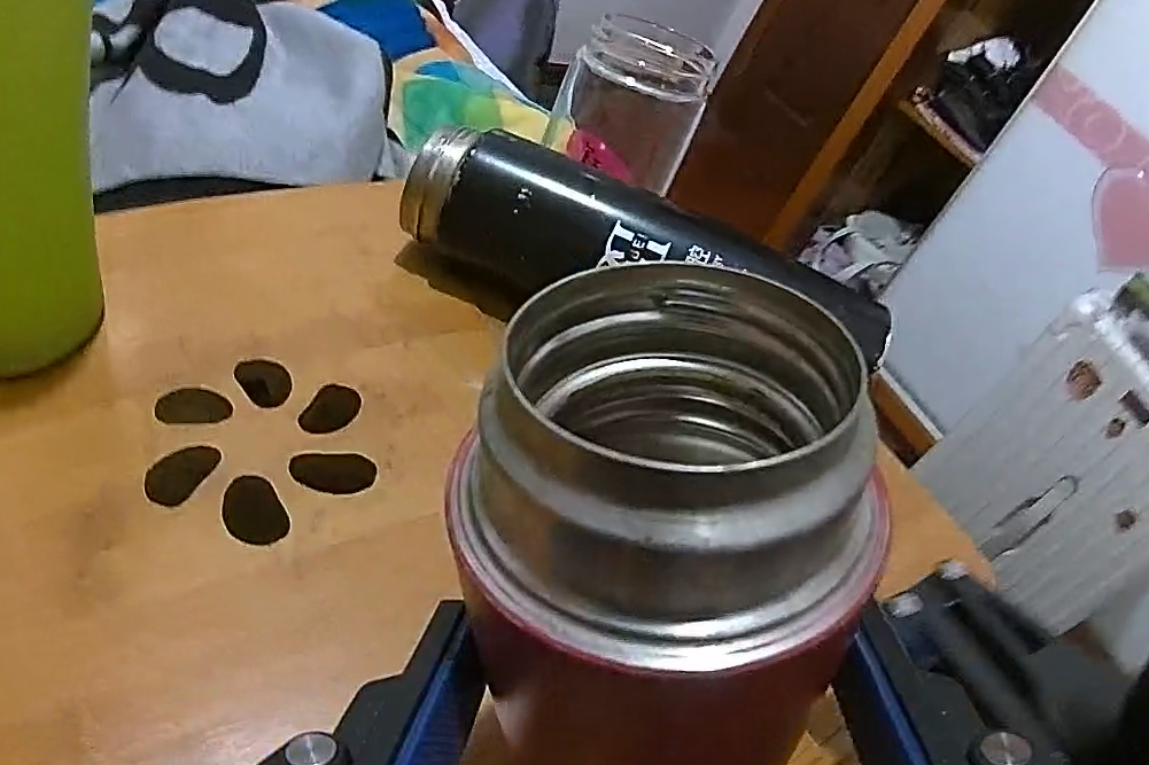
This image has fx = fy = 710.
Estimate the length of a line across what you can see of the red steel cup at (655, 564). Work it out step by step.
Actual span ~ 5.3 cm
Endpoints: (449, 480), (846, 642)
Span in pixels = sqrt((846 - 449)**2 + (642 - 480)**2) = 429 px
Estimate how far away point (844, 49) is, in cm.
203.0
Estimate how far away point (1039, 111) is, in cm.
115.6
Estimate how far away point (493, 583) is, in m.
0.078
